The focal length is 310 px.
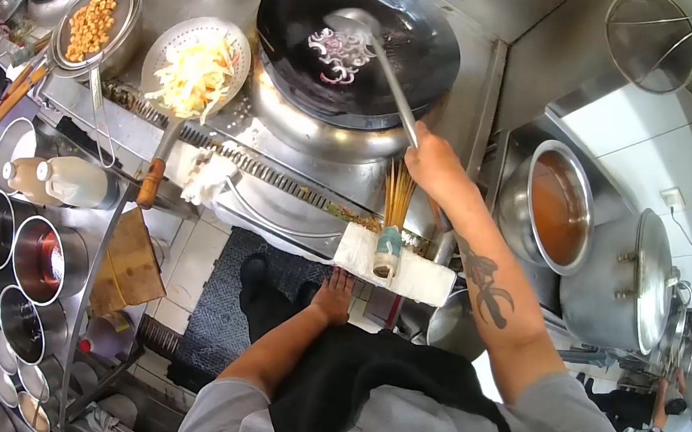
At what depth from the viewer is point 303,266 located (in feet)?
4.653

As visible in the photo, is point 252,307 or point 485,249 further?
point 252,307

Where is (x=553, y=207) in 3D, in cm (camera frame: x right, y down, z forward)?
(61.7, -1.7, 76.0)

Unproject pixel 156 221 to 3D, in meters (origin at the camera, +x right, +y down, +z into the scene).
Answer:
(-0.712, 0.030, 0.998)

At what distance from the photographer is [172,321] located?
1172mm

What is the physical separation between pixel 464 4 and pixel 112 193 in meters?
1.156

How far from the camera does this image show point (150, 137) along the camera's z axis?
1.817ft

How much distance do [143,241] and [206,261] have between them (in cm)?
49.7

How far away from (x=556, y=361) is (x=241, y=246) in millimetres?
1238

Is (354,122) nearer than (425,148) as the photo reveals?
No

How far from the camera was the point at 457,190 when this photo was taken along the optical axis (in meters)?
0.379

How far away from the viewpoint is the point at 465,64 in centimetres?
87.7

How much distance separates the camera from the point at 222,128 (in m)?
0.665

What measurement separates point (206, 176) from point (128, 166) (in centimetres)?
102.1

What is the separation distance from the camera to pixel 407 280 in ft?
2.140

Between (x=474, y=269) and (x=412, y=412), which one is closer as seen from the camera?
(x=412, y=412)

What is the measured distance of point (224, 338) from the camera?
1203 millimetres

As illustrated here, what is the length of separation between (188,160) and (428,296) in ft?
1.974

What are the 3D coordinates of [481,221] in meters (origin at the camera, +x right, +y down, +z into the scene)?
(0.174, 0.009, 0.366)

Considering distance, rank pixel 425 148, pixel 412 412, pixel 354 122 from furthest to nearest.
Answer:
pixel 354 122 > pixel 425 148 > pixel 412 412

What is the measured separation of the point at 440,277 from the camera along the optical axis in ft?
2.216

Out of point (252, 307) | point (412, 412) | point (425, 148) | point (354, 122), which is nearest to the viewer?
point (412, 412)

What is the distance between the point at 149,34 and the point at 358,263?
2.533 feet
